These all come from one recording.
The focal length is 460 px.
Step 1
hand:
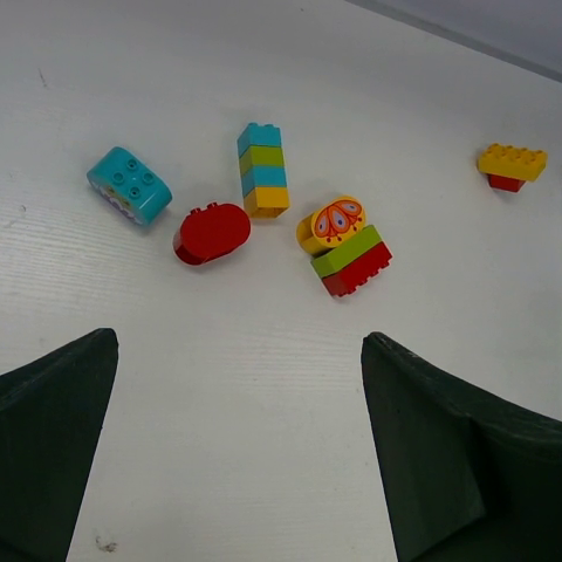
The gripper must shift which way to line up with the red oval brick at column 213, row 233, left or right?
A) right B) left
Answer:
B) left
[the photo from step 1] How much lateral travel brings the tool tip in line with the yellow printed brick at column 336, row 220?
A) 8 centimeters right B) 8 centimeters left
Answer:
A) 8 centimeters right
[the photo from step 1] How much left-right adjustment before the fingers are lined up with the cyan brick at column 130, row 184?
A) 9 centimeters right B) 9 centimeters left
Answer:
B) 9 centimeters left
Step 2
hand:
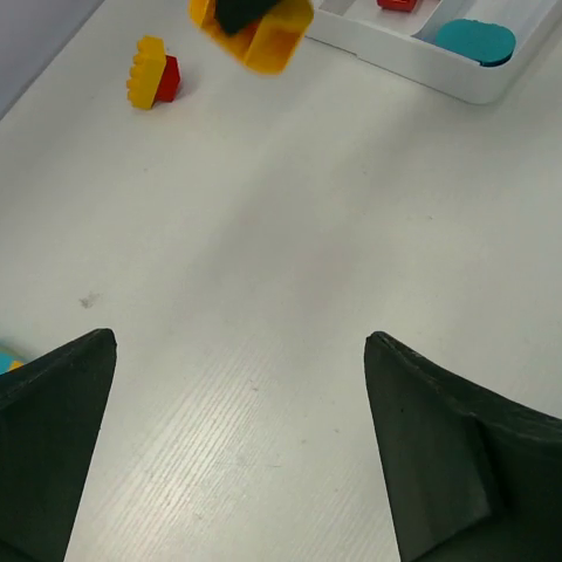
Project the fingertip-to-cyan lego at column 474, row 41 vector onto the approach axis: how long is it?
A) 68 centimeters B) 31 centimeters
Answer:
B) 31 centimeters
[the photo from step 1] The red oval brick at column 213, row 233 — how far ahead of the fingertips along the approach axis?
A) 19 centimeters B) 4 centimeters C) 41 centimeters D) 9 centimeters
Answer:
A) 19 centimeters
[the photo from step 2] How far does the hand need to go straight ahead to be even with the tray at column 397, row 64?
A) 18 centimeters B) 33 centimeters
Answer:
B) 33 centimeters
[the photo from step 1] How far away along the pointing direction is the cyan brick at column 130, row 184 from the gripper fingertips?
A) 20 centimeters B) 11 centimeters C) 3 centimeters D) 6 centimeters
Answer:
A) 20 centimeters
